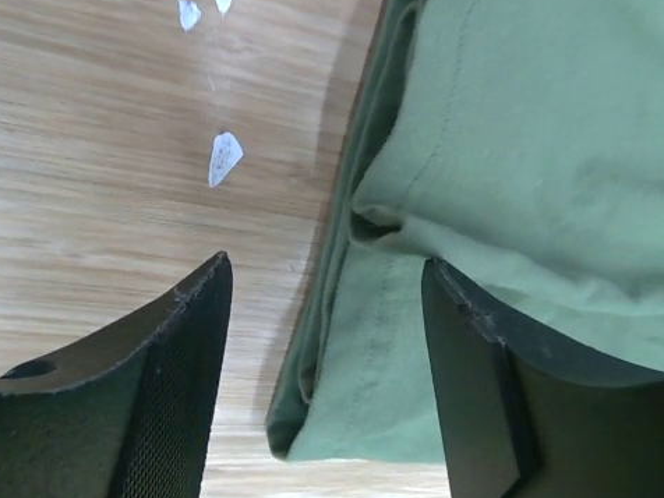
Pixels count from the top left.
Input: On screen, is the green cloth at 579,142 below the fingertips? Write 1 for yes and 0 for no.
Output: 0
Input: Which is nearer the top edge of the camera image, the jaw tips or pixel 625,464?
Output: the jaw tips
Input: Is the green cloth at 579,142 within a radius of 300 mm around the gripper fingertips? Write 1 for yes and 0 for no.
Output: 1
